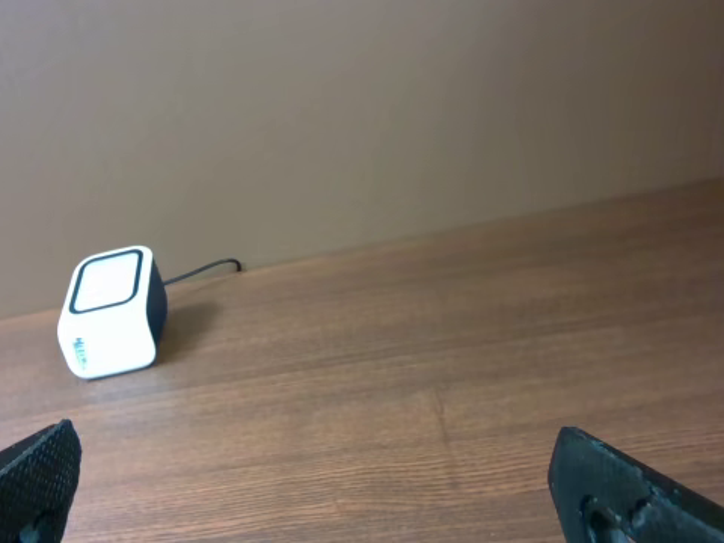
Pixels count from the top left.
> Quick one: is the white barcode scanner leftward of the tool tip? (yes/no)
yes
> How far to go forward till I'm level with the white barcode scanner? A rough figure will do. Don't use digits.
thirty-three centimetres
